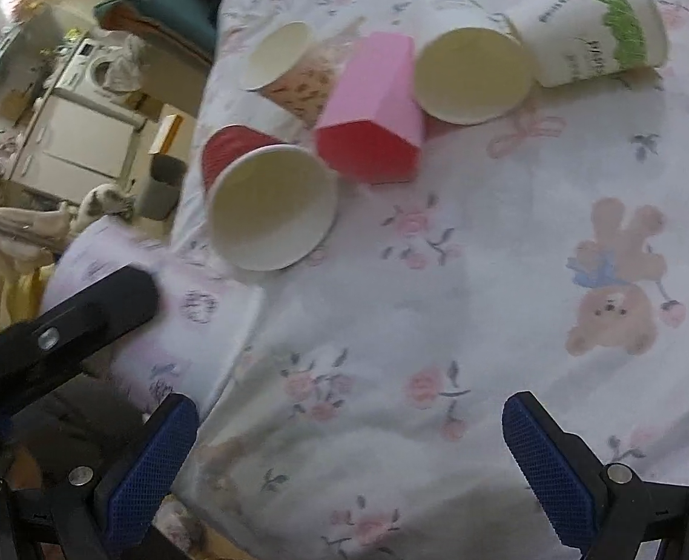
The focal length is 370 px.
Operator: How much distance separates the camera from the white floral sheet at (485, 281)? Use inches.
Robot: 7.1 inches.
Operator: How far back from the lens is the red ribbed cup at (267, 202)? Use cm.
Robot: 24.2 centimeters.
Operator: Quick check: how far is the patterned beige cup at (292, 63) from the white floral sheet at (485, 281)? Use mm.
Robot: 189 millimeters.
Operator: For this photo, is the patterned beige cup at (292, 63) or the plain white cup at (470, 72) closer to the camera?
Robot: The plain white cup.
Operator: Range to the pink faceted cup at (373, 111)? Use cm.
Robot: 18.0 centimeters.
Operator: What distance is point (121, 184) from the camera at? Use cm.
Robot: 212.2 centimeters.
